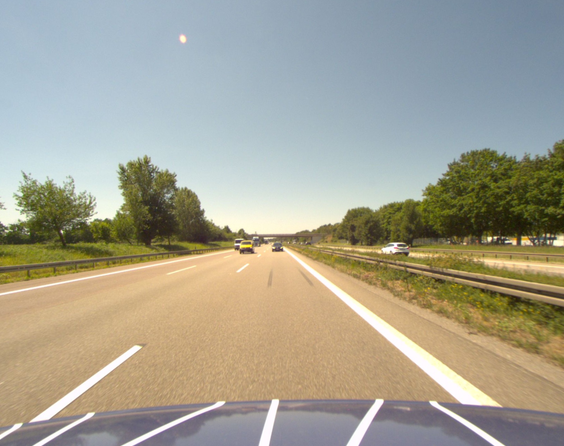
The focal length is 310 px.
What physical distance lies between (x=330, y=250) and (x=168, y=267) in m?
12.5

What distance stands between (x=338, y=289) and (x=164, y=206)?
150 feet

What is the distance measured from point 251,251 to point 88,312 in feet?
120

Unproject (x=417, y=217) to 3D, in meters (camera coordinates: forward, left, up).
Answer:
(61.88, -26.76, 0.91)

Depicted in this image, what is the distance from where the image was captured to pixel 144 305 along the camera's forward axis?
845cm

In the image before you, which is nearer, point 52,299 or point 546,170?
point 52,299

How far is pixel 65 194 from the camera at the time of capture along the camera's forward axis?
29216mm

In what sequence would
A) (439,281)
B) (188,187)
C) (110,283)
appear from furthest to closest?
(188,187)
(110,283)
(439,281)

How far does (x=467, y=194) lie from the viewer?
58.7m

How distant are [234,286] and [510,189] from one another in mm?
50633

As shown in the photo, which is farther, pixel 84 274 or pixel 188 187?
pixel 188 187

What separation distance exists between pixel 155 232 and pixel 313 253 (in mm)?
30260

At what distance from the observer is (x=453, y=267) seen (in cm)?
774

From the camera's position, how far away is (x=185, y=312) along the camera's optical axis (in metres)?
7.32

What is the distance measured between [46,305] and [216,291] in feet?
16.2

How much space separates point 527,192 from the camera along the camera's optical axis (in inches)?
1722

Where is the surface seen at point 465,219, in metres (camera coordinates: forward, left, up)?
(64.09, -37.45, 0.50)

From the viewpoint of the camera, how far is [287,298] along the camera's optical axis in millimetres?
8786

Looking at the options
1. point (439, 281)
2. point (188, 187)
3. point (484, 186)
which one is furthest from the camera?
point (188, 187)

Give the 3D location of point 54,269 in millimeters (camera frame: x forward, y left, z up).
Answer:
(18155, 13831, -2861)

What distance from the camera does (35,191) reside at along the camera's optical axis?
27.2 metres

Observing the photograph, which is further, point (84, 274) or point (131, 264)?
point (131, 264)

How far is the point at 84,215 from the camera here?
2893 cm
